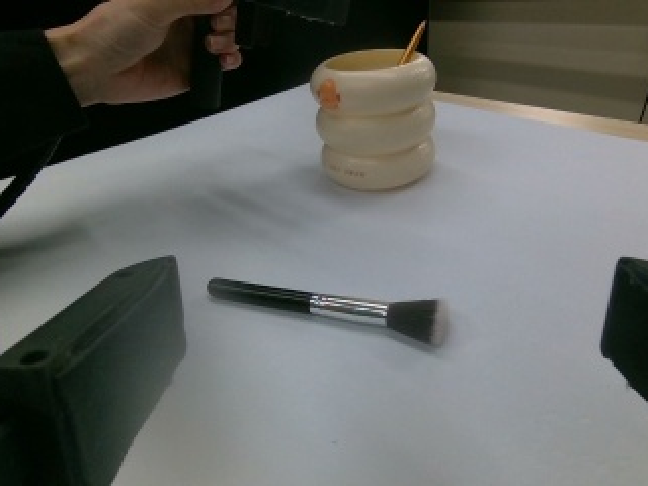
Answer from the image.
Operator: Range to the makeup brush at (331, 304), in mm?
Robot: approximately 250 millimeters
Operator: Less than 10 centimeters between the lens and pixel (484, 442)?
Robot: no
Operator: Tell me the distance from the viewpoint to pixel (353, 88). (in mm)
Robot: approximately 324 millimeters
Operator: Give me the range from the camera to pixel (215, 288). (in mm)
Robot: approximately 280 millimeters
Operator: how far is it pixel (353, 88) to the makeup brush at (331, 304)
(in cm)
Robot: approximately 16.8 centimeters
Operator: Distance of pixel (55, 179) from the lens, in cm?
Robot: approximately 50.9 centimeters
